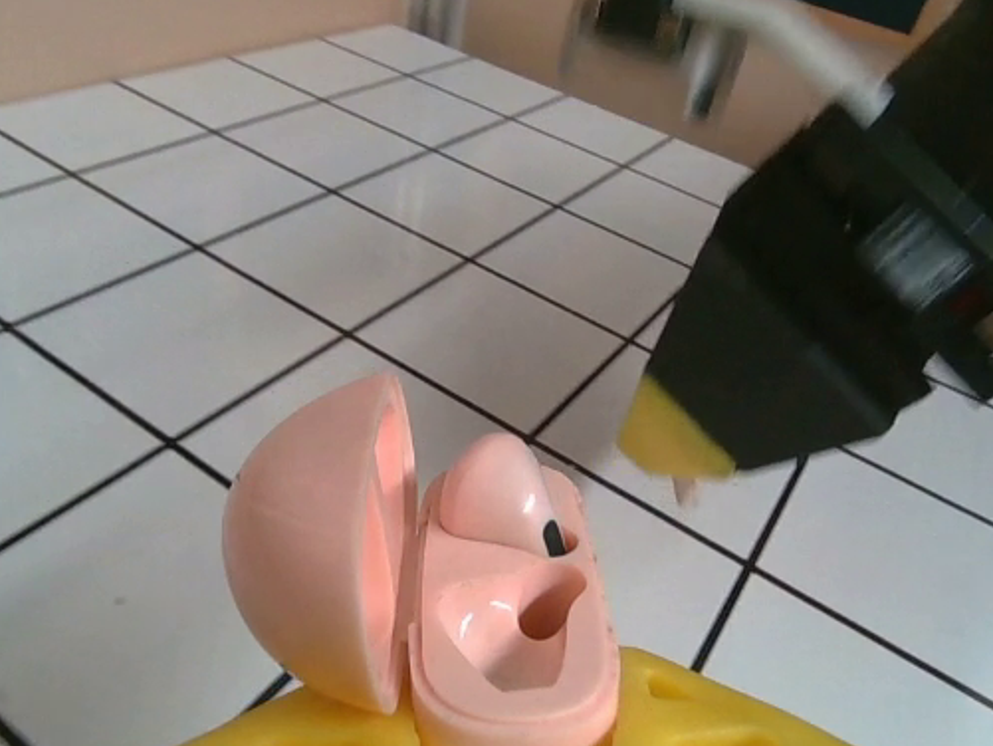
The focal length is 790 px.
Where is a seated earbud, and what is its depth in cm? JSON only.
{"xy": [496, 500], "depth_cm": 9.0}
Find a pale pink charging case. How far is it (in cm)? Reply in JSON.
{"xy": [359, 594], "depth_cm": 6.4}
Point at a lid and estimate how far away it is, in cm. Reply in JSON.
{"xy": [324, 497], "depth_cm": 7.0}
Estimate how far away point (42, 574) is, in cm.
24.4
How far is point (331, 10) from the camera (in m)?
0.67
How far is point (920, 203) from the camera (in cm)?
14.5
